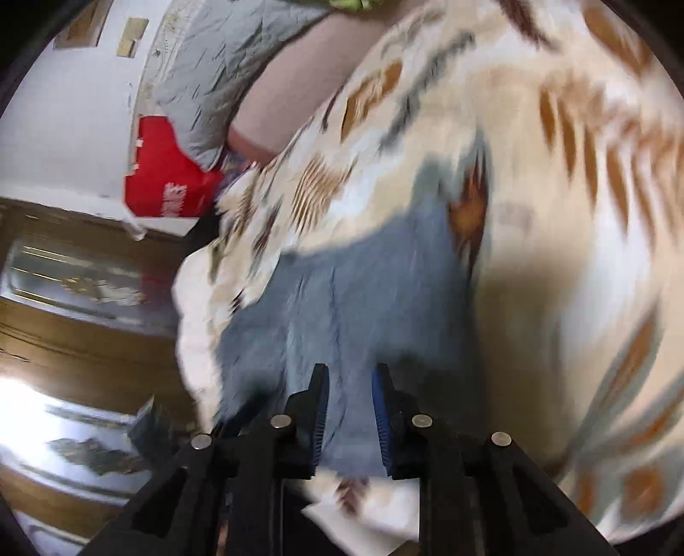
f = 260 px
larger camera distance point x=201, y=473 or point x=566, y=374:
Point x=566, y=374.
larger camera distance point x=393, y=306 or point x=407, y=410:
Point x=393, y=306.
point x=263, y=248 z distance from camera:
46.2 centimetres.
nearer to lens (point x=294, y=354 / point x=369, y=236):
Point x=369, y=236.
